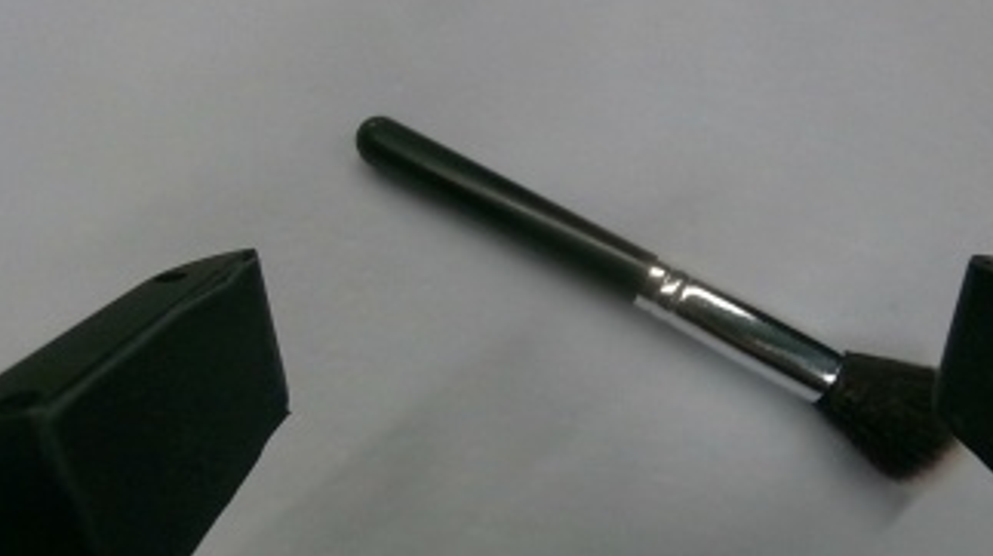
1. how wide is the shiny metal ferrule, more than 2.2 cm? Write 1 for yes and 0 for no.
0
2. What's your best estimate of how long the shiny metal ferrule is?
~4.5 cm.
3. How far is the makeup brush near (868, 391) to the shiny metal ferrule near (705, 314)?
~3.9 cm.
